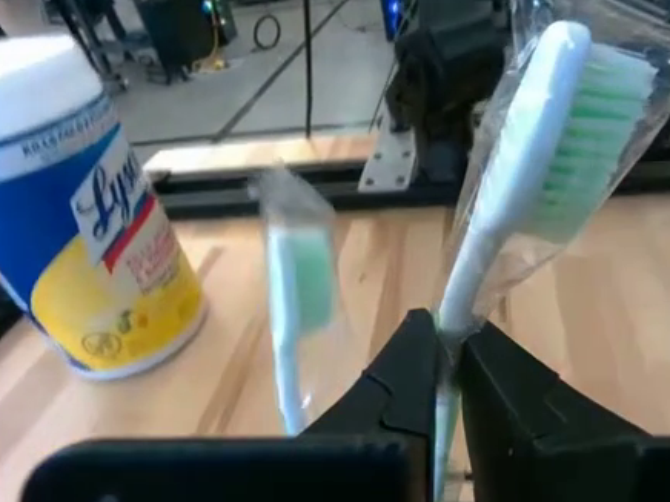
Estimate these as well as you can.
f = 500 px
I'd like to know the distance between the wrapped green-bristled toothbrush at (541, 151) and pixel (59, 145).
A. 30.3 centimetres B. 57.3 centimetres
A.
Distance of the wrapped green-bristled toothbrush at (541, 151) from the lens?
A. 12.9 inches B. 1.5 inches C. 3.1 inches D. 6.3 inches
C.
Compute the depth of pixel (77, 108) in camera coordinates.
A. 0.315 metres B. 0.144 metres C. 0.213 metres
A.
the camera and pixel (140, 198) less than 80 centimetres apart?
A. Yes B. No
A.
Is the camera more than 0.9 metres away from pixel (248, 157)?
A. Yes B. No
B.
